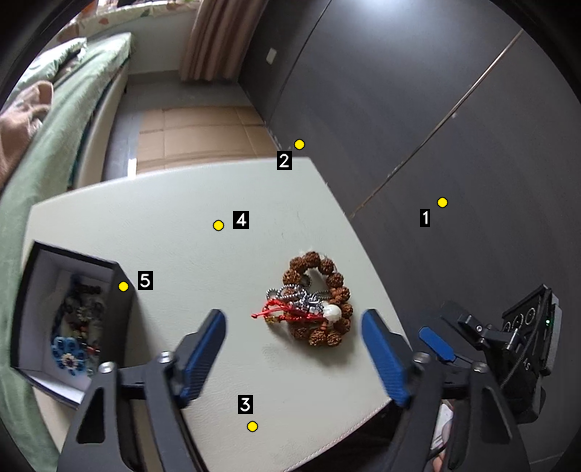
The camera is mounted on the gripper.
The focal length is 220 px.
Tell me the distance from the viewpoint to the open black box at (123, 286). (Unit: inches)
About 5.5 inches from the camera.
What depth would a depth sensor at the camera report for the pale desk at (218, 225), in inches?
Looks like 9.2 inches.
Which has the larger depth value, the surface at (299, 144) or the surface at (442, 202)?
The more distant is the surface at (299, 144).
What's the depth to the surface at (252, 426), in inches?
Roughly 5.9 inches from the viewpoint.
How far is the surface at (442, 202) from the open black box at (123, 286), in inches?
Best guess: 24.8 inches.
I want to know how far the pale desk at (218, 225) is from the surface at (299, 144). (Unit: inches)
I get 31.9 inches.
